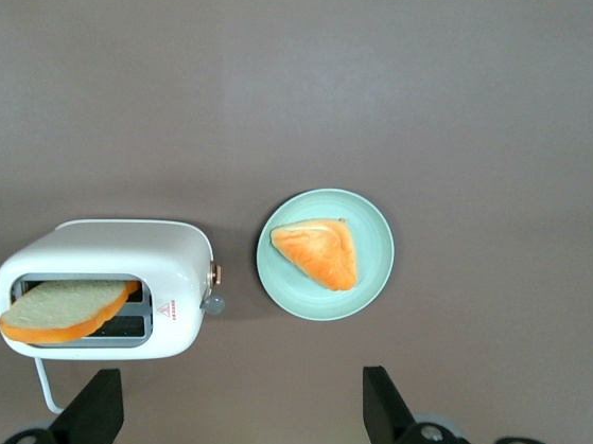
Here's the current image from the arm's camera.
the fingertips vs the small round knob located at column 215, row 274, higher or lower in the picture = lower
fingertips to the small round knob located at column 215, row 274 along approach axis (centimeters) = 41
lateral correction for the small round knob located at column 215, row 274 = left
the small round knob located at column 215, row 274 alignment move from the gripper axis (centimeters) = left 7 and down 7
